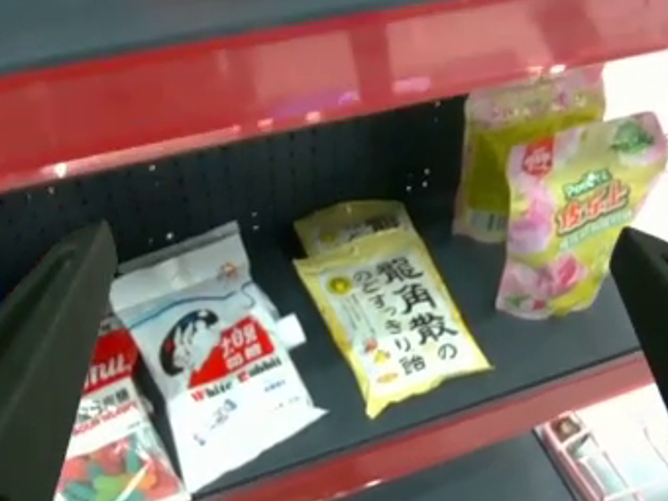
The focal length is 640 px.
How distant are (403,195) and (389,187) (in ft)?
0.08

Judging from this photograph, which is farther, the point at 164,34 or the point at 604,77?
the point at 604,77

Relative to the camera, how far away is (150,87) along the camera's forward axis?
0.25m

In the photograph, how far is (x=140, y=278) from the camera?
612mm

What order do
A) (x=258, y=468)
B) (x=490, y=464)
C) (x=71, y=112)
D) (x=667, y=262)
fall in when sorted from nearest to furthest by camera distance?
(x=667, y=262)
(x=71, y=112)
(x=258, y=468)
(x=490, y=464)

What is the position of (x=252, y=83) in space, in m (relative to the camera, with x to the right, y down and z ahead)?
(-0.033, -0.066, 0.259)

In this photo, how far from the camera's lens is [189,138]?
258mm

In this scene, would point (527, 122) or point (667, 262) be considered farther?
point (527, 122)

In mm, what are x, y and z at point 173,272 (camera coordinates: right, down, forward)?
(-158, 22, 625)

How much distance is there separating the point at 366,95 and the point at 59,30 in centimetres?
12.4

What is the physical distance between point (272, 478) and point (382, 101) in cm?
38.3

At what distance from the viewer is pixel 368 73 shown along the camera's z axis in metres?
0.27

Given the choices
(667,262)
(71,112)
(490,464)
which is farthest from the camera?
(490,464)

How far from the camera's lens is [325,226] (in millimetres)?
733

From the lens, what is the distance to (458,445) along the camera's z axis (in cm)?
60.7

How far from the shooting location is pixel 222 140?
263mm

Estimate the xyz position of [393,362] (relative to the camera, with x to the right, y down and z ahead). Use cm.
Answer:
(5.4, 10.6, 60.4)

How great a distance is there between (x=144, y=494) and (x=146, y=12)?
0.41 metres

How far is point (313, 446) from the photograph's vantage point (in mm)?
567

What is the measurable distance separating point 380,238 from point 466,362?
0.17m

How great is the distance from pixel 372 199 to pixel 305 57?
0.51m

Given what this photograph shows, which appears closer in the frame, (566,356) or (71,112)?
(71,112)

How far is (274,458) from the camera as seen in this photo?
0.56 metres
